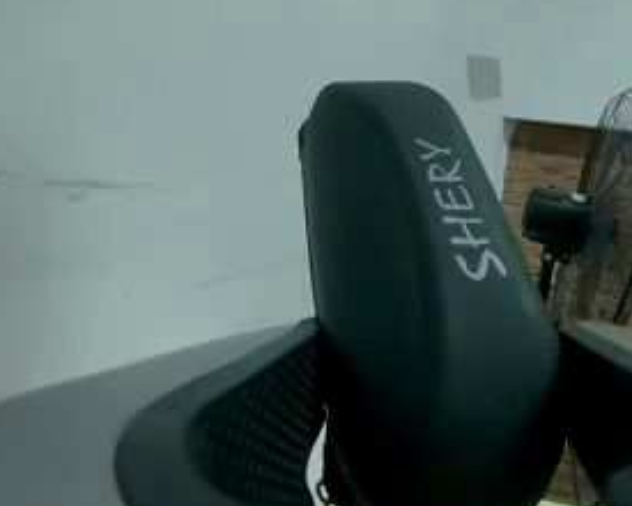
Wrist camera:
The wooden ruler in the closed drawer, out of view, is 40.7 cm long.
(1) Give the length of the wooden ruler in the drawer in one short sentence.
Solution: The wooden ruler is 40.7 cm long.
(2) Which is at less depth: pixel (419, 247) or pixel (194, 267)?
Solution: pixel (419, 247)
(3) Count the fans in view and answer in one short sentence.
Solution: There is one fan in view.
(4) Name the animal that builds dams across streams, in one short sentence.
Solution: Beavers build dams across streams.
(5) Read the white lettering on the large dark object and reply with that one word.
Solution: SHERY
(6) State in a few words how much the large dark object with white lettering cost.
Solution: Can't tell from the photo.
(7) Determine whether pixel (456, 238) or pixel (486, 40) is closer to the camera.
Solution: pixel (456, 238)
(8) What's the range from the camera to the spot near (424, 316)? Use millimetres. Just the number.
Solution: 92
